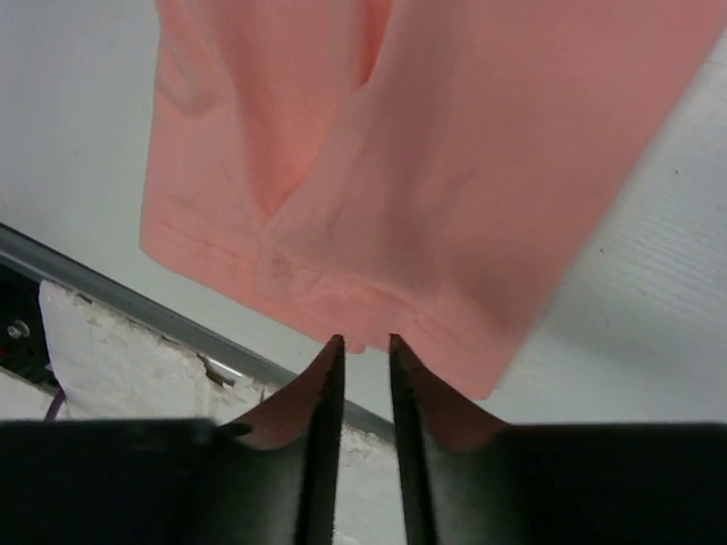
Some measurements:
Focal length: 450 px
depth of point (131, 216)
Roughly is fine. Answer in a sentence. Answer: Its depth is about 10 inches.
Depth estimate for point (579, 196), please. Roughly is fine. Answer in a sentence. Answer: That's 7 inches.
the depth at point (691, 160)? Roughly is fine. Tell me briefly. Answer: About 6 inches from the camera.
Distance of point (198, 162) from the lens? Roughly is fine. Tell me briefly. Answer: 8 inches, roughly.
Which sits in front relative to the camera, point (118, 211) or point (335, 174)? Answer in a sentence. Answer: Point (335, 174) is nearer the lens.
